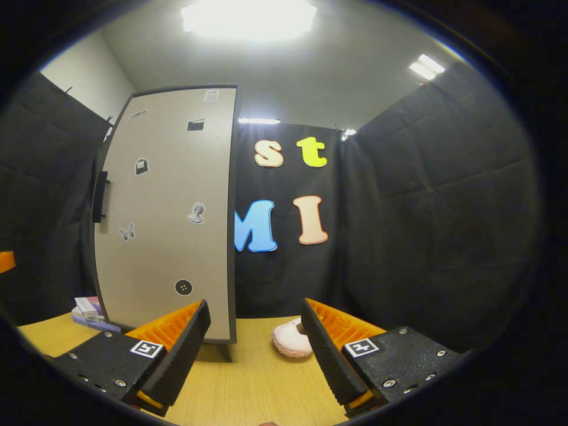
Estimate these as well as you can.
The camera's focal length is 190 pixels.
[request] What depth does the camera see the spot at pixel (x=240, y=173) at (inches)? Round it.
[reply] The camera is 41 inches from the spot at pixel (x=240, y=173).
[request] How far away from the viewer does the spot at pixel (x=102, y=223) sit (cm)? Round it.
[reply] Close to 31 centimeters.
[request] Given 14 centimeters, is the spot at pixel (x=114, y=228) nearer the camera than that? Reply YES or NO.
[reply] NO
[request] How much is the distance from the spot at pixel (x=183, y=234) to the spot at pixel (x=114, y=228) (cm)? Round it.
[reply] They're about 20 centimeters apart.
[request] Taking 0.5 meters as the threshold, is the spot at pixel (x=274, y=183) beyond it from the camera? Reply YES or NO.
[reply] YES
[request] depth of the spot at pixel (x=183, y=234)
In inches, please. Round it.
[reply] About 14 inches from the camera.
